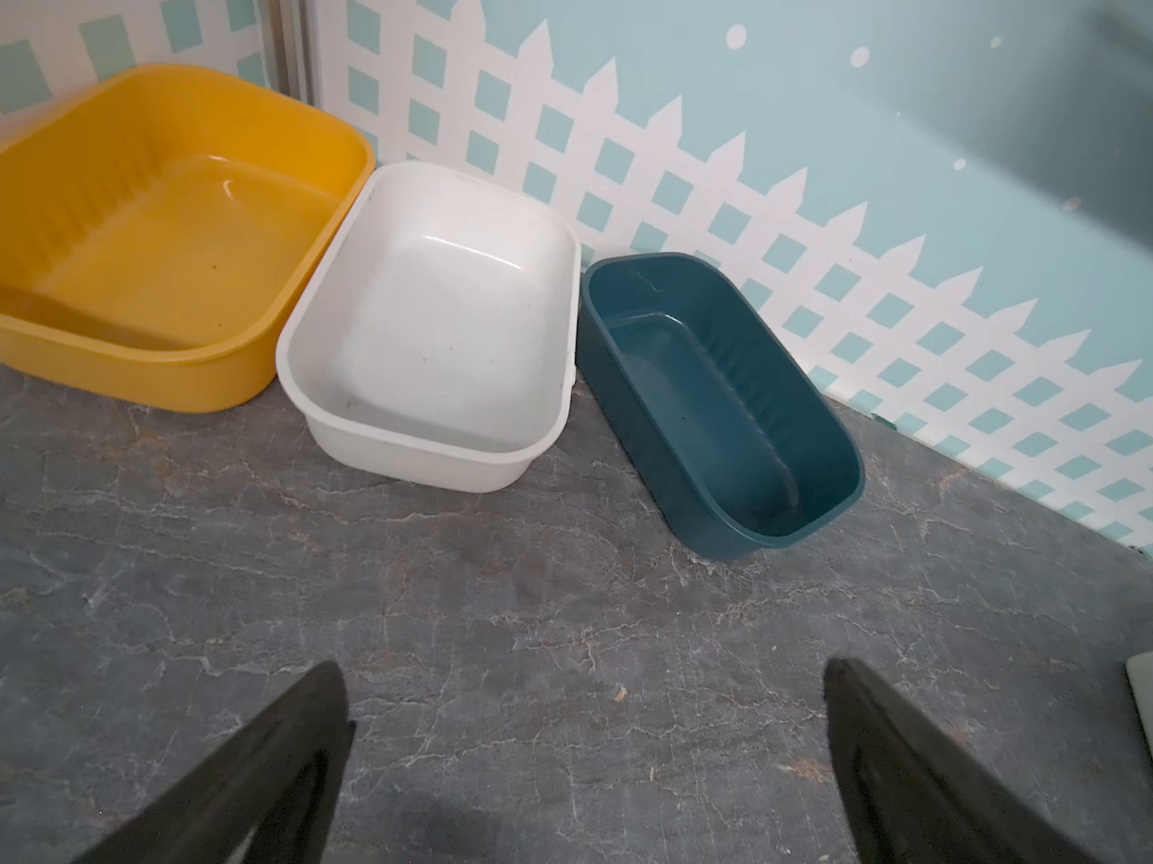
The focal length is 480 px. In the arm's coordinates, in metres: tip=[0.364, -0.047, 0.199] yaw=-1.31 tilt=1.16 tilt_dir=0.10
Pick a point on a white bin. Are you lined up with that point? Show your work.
White bin: at (426, 337)
Going straight down, the gripper lands at: (449, 770)
Offset right in the picture ≈ -0.059 m
Offset up in the picture ≈ 0.258 m
Picture right, in the arm's axes = (cos(yaw), sin(yaw)) = (cos(-1.31), sin(-1.31)) = (0.258, -0.966)
Picture up, in the arm's axes = (-sin(yaw), cos(yaw)) = (0.966, 0.258)
Move = offset right * picture right + offset up * picture up = -0.059 * (0.258, -0.966) + 0.258 * (0.966, 0.258) = (0.234, 0.124) m
Goal = tip + move = (0.364, -0.047) + (0.234, 0.124) = (0.598, 0.077) m
Length of the move = sqrt(0.234^2 + 0.124^2) = 0.265 m
Lined up (within 0.02 m)? 0.265 >= 0.02, so no
